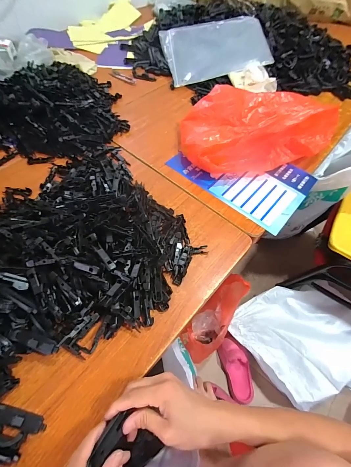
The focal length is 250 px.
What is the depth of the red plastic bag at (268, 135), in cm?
56.3
